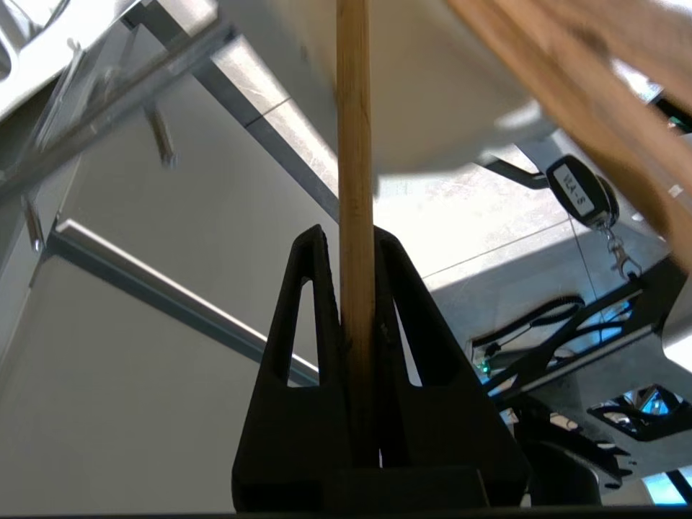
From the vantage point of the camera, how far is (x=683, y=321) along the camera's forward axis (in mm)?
272

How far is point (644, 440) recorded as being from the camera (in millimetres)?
368

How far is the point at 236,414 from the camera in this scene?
0.417m

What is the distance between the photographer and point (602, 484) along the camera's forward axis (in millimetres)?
385

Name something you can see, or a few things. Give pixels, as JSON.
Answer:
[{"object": "single wooden chopstick", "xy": [355, 181]}]

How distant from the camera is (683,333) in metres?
0.271

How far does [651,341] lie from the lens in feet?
0.955

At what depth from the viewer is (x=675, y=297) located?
28.7 centimetres
